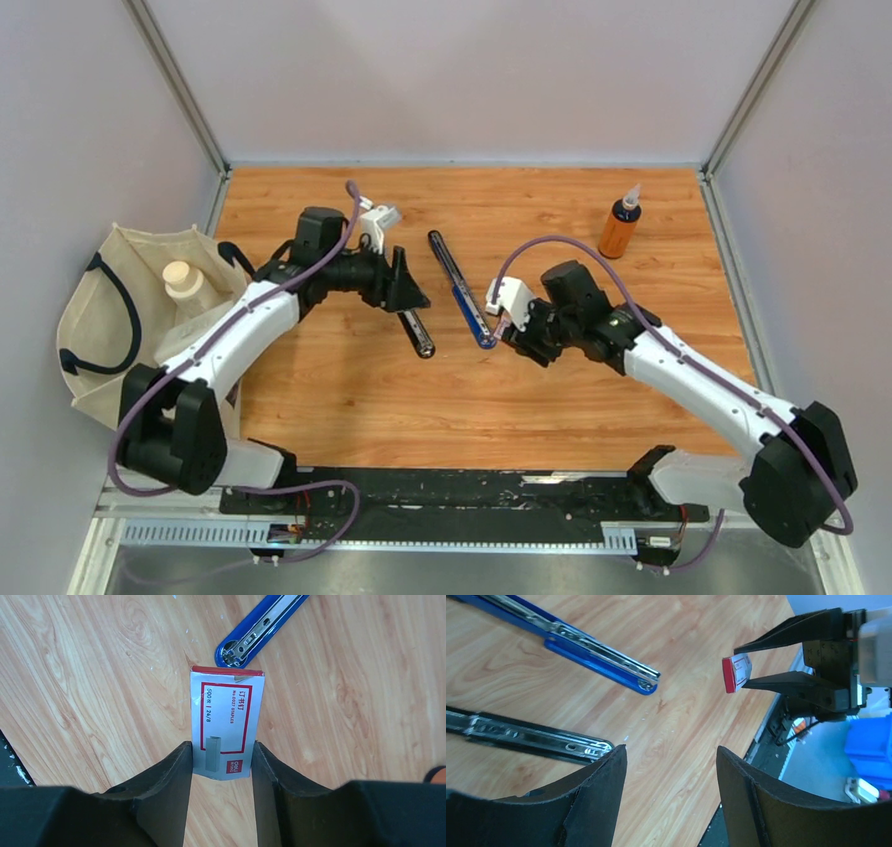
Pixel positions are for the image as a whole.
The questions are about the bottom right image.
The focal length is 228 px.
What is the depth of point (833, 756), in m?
0.687
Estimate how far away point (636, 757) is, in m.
0.321
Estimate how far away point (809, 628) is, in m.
0.202
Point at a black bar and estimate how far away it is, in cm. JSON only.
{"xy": [525, 737], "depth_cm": 22.5}
